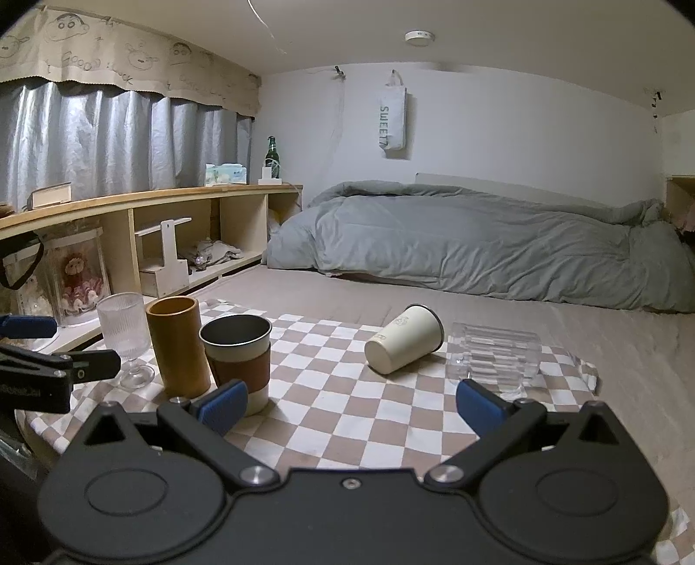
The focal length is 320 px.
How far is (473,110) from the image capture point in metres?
1.23

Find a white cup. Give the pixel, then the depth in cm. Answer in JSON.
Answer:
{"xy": [404, 346], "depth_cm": 44.4}

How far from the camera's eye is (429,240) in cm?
111.7

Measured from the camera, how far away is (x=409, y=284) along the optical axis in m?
1.13

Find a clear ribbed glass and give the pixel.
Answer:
(495, 354)

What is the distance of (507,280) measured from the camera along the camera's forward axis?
41.13 inches

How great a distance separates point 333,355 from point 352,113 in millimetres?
1317

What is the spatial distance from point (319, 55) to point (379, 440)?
156.1 cm

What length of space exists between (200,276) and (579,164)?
1.68m

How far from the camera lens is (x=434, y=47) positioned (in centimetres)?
103.5

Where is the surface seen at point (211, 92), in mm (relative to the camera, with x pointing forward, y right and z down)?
(1115, -640, -933)

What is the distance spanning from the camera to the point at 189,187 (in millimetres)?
1215

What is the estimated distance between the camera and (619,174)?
43.51 inches

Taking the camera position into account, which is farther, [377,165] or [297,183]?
[297,183]

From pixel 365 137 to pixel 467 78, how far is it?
0.58 m

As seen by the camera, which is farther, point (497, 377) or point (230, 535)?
point (497, 377)

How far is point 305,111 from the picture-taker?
1.42 m

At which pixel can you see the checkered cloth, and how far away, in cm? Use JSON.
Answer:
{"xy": [330, 404], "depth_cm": 38.6}

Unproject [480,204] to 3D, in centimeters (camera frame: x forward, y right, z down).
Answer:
(123.5, 52.0, -40.9)

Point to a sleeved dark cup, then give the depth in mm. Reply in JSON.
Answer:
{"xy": [238, 354], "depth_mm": 314}

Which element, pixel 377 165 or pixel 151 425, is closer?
pixel 151 425
